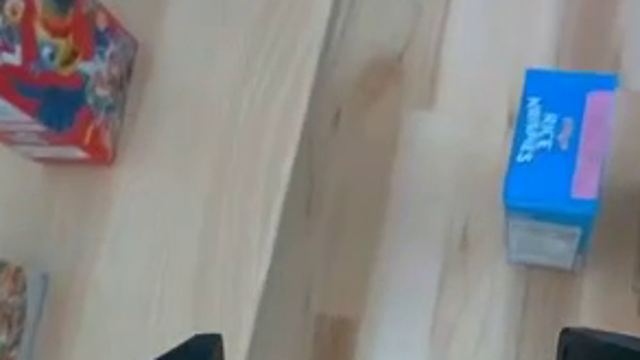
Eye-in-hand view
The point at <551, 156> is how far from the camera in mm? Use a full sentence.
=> The point at <551, 156> sits 335mm from the camera.
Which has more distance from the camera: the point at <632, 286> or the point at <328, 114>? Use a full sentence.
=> Of the point at <328, 114> and the point at <632, 286>, the camera is farther from the point at <328, 114>.
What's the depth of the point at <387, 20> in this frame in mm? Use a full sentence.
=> The point at <387, 20> appears at a camera distance of 526mm.
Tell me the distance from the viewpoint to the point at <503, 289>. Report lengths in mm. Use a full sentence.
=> The estimated depth of the point at <503, 289> from the camera is 440mm.
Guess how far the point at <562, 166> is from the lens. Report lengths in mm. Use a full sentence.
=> The distance from the camera to the point at <562, 166> comes out to 331mm.
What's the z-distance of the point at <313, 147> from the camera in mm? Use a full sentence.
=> From where the picture was taken, the point at <313, 147> is about 508mm away.
